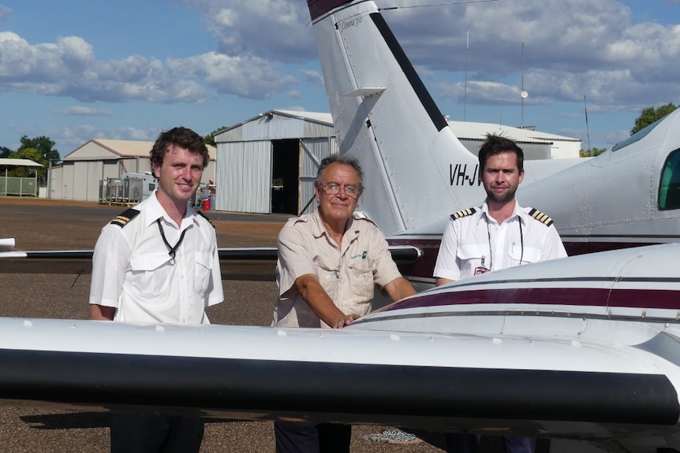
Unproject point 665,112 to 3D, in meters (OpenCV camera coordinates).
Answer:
(17.13, -6.02, 40.44)

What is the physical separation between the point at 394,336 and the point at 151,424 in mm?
970

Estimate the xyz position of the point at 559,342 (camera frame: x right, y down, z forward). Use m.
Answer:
(0.83, 0.44, 2.89)

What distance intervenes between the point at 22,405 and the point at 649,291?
7.55 feet

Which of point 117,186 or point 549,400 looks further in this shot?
point 117,186

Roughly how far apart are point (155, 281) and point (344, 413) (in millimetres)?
1096

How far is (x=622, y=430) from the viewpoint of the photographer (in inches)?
102

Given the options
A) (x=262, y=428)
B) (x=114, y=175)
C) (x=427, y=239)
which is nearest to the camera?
(x=262, y=428)

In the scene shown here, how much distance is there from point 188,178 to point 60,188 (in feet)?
244

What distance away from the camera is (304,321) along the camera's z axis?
3.73 metres

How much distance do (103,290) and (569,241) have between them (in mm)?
3586

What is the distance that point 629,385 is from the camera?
7.88 ft

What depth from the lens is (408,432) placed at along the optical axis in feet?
18.5

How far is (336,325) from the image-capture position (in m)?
3.39

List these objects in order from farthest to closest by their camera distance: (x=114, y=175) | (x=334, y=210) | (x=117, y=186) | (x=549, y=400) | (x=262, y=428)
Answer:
(x=114, y=175)
(x=117, y=186)
(x=262, y=428)
(x=334, y=210)
(x=549, y=400)

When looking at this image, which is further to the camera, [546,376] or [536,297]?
[536,297]

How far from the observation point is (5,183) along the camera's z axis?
233ft

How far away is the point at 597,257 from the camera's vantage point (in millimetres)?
3381

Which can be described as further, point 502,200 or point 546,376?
point 502,200

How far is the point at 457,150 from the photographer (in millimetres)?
7539

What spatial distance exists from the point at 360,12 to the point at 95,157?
65.0 m

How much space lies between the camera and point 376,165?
316 inches

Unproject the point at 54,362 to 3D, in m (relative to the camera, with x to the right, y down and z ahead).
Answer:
(-0.85, 0.40, 2.28)
